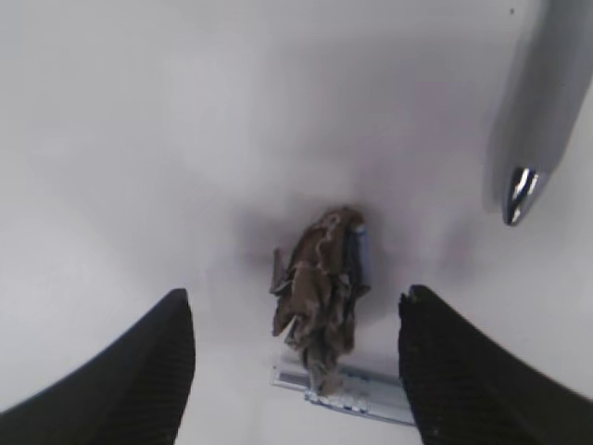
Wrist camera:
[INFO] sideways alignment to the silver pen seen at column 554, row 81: Right: 2 inches.
